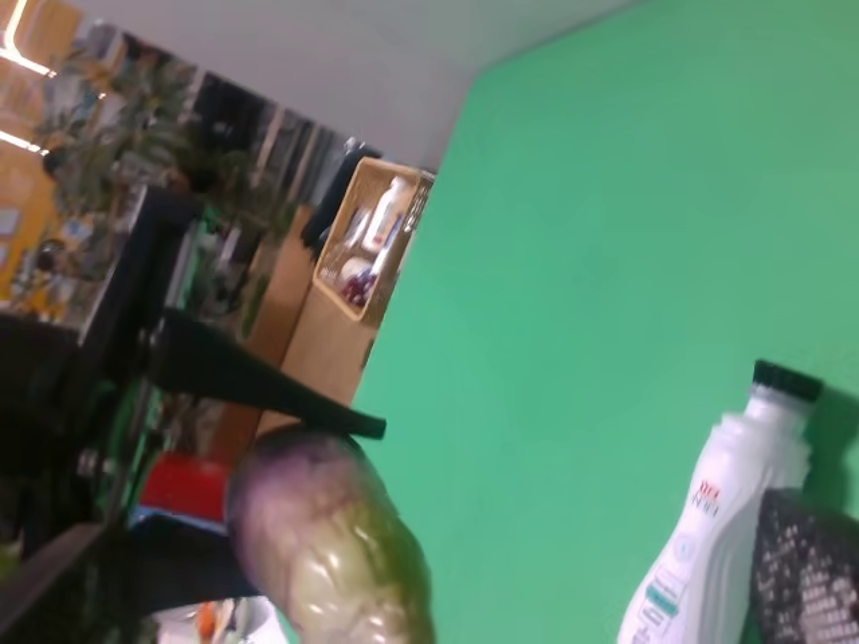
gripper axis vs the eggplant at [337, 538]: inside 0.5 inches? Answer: No
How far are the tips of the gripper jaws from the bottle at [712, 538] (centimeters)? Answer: About 23.6 centimeters straight-line.
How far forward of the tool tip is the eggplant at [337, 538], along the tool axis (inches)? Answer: About 1.1 inches along the axis.
